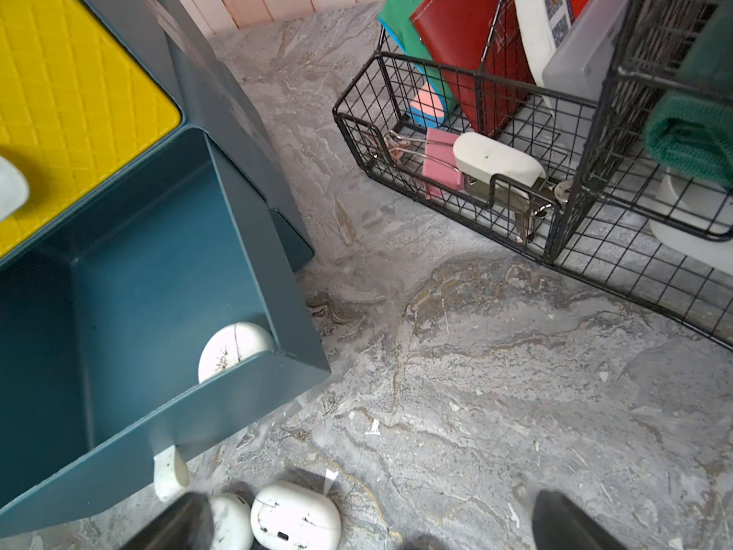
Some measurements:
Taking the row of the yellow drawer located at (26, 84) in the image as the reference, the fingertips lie below it.
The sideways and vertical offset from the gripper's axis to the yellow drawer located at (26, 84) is 16 cm left and 10 cm up.
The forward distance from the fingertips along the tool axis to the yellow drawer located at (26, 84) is 12 cm.
